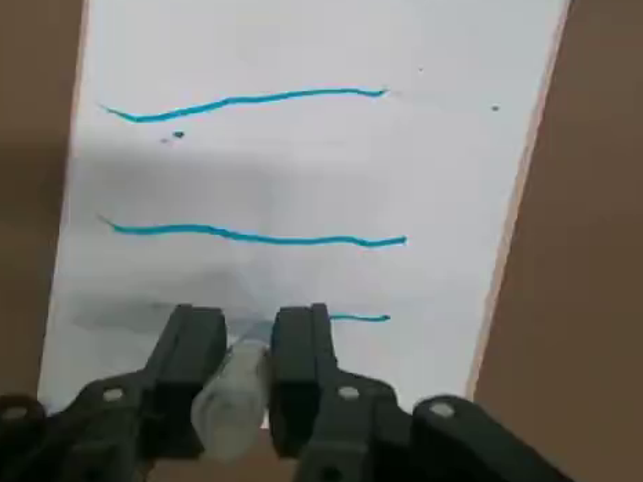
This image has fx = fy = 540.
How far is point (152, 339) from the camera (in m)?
0.25
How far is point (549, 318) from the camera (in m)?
0.29
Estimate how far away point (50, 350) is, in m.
0.24
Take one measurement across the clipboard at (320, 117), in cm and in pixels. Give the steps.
True size: about 21.9 cm
Edge pixels: (78, 89), (532, 143)
Apparent size = sqrt((532 - 78)^2 + (143 - 89)^2) = 457 px
